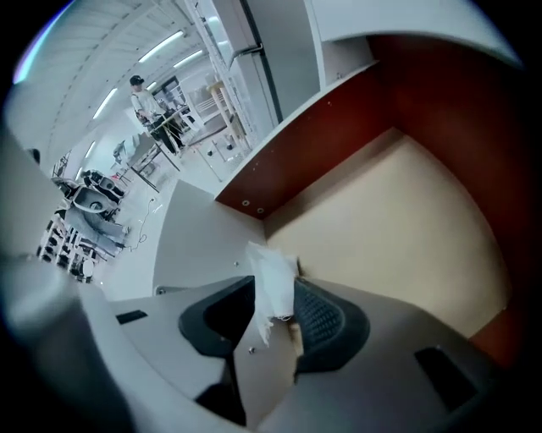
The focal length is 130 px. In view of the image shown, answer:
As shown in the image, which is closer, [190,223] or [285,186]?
[190,223]

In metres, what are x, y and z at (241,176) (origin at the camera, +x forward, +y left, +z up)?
(0.160, 0.043, 0.051)

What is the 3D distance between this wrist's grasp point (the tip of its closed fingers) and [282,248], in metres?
0.098

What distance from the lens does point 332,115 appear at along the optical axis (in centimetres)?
11.6

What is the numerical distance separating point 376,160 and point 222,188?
0.220 meters

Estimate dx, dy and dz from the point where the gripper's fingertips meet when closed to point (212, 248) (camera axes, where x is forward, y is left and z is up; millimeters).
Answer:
(45, 71, 12)

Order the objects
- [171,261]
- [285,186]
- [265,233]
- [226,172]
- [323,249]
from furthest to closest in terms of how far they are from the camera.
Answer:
1. [226,172]
2. [265,233]
3. [285,186]
4. [323,249]
5. [171,261]

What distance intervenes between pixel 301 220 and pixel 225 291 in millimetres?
146

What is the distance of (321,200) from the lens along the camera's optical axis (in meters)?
0.182

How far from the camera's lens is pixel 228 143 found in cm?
136.9

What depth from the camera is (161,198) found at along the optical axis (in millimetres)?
1316

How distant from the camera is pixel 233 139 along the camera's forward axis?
139.1 centimetres

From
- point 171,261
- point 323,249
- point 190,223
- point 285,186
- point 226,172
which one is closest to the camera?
point 171,261

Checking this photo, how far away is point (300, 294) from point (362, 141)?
0.205 m

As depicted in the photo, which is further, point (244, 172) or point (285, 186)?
point (285, 186)

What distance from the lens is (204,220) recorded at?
0.156m

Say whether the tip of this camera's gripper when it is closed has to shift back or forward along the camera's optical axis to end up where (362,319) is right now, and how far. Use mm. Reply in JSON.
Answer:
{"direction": "back", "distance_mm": 60}

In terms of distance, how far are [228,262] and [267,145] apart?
6.06 inches

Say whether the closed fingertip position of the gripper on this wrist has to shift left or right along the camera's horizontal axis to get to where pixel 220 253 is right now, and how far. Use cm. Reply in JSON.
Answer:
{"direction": "left", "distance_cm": 6.3}

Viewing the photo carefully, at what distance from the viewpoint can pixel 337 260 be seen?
151 mm

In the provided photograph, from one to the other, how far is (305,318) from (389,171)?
0.197m

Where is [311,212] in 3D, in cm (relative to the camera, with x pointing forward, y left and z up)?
(18.7, -5.5, 0.4)

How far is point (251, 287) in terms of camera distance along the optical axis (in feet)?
0.323

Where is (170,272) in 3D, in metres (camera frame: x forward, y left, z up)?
(0.103, 0.105, -0.058)

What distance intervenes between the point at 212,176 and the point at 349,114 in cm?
133.4

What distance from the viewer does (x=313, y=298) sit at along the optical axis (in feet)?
0.263

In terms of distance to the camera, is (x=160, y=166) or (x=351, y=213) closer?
(x=351, y=213)
